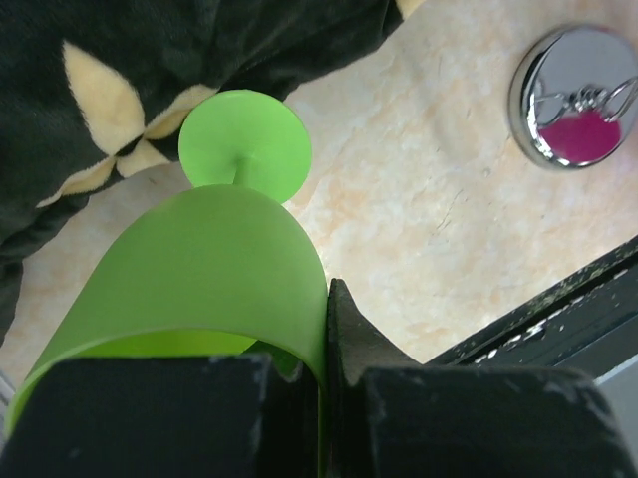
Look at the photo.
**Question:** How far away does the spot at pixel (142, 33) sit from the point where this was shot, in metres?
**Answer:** Approximately 0.188 m.

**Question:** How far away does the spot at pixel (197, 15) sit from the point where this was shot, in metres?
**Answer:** Approximately 0.199 m.

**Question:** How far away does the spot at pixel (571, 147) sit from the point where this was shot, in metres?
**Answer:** Approximately 0.406 m.

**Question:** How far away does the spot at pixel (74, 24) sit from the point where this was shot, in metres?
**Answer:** Approximately 0.169 m.

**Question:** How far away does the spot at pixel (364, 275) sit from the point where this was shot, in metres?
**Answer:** Approximately 0.410 m.

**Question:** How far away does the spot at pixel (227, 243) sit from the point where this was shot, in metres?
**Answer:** Approximately 0.102 m.

